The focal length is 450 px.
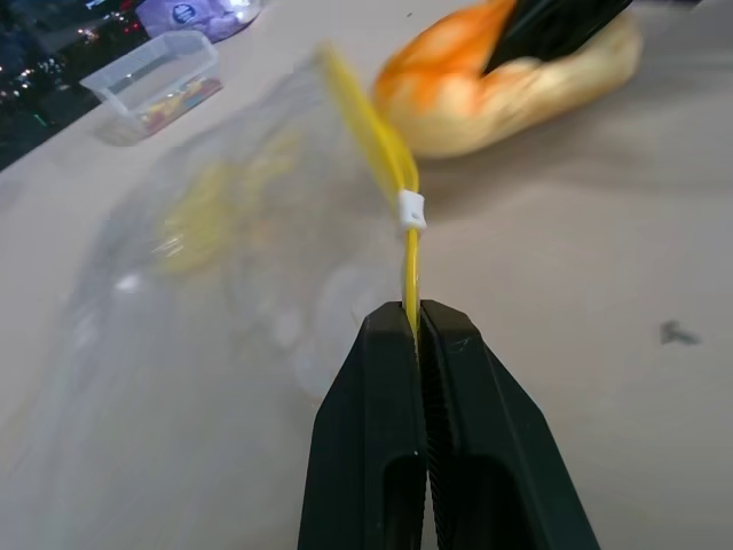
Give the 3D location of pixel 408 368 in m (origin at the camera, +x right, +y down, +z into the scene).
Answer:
(0.007, 0.014, 0.071)

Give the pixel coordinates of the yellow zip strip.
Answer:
(389, 159)

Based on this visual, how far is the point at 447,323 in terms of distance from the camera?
82mm

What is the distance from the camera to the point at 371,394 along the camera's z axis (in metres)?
0.066

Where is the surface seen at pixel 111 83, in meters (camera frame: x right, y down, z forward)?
(-0.245, -0.188, 0.425)

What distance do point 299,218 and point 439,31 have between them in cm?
10.2

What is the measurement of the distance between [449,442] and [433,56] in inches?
5.04

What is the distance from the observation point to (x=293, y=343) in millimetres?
165

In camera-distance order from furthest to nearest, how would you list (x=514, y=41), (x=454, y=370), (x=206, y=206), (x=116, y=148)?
(x=116, y=148)
(x=206, y=206)
(x=514, y=41)
(x=454, y=370)

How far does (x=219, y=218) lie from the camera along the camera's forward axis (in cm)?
24.1

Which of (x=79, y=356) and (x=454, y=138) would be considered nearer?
(x=454, y=138)

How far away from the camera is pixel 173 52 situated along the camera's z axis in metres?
0.433

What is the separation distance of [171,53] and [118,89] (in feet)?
0.209

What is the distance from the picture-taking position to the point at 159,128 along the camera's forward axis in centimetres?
38.5

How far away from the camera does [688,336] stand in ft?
0.404

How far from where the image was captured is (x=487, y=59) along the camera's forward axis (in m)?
0.142

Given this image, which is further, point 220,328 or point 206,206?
point 206,206

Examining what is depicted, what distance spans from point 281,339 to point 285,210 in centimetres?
8.0
